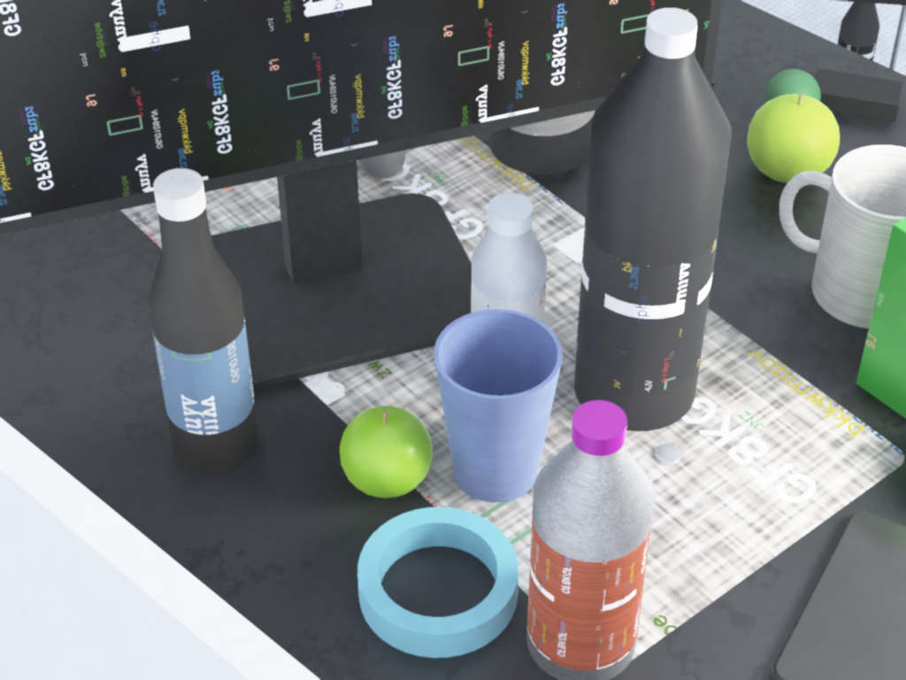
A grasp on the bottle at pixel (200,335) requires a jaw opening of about 0.2 ft.
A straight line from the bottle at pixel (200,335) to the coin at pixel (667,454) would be 1.1 ft long.
